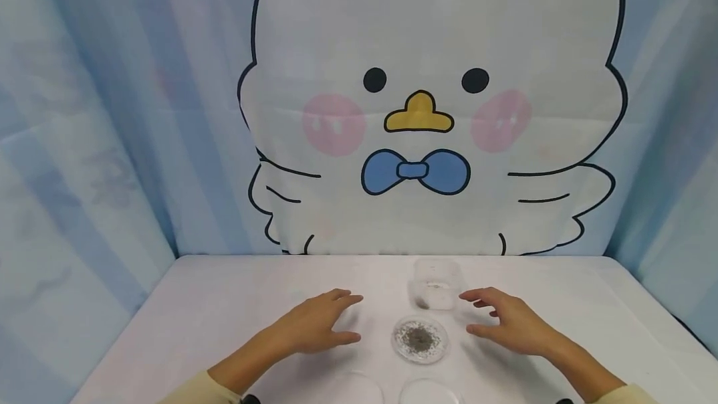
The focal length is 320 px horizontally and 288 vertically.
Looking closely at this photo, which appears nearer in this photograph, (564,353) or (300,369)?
(564,353)

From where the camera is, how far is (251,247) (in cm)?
71.0

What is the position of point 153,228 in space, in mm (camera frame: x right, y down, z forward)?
(-427, 62, 667)

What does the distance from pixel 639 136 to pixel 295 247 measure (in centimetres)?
69.8

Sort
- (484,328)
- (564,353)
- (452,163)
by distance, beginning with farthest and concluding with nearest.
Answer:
(452,163), (484,328), (564,353)

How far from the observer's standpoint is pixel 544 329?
0.434 m

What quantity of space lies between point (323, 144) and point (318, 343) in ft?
1.205

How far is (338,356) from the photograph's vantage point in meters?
0.511

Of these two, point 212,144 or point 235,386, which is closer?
point 235,386

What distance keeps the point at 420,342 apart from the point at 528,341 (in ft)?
0.579

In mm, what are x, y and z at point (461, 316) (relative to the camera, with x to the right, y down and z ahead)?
(186, 230, 579)

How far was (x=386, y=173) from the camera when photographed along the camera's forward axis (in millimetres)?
649

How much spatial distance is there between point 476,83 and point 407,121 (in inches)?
4.99

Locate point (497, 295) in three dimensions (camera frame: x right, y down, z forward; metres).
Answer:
(0.217, 0.163, 0.503)

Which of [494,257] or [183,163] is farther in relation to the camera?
[494,257]

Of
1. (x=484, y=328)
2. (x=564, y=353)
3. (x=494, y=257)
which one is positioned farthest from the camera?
(x=494, y=257)

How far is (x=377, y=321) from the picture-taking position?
577mm

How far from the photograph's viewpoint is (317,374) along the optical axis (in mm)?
482

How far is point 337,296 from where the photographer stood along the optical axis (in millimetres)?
515

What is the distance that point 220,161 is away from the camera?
578mm

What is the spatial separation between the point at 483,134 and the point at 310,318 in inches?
17.55

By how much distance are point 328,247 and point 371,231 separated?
110 mm

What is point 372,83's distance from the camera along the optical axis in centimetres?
53.8
